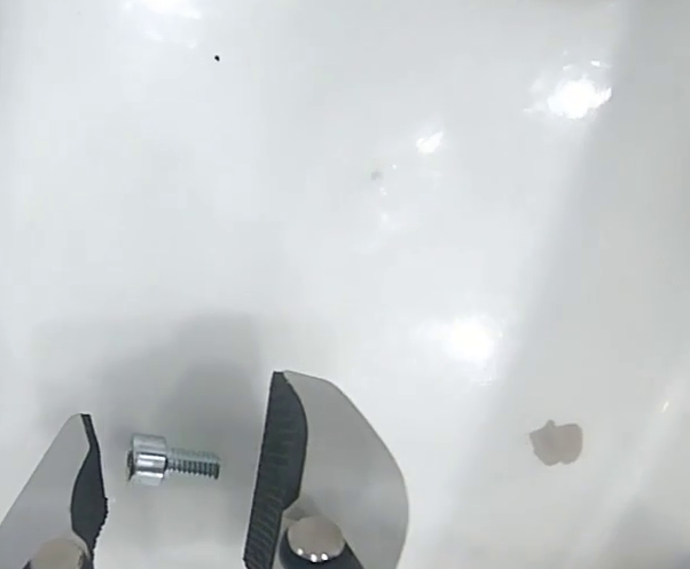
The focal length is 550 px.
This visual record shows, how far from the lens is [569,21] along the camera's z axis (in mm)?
135

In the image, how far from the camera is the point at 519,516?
0.155 metres

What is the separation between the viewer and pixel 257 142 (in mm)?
125

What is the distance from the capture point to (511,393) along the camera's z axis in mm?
149

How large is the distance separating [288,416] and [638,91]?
0.104 metres

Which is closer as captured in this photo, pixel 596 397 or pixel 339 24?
pixel 339 24

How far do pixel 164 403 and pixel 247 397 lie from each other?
0.021 meters

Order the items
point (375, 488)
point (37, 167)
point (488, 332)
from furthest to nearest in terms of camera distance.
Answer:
point (488, 332) → point (37, 167) → point (375, 488)

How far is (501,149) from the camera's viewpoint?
0.137 meters

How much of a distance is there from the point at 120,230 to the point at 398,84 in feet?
0.222

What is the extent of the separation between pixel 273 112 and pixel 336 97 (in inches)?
0.54

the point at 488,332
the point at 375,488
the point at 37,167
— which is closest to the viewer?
the point at 375,488

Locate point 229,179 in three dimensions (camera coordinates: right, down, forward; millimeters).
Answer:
(-26, -23, 125)

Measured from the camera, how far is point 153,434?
0.130 metres

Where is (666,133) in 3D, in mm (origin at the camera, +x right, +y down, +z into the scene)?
(69, -32, 144)

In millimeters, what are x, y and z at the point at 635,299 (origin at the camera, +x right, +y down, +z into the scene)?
(68, 5, 150)

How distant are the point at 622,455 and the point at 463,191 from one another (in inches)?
3.25

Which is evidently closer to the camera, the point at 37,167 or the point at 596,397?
the point at 37,167

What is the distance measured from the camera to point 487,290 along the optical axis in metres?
0.142

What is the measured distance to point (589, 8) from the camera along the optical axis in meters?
0.136

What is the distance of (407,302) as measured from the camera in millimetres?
139

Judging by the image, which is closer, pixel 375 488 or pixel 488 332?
pixel 375 488

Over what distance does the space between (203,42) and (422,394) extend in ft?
0.312
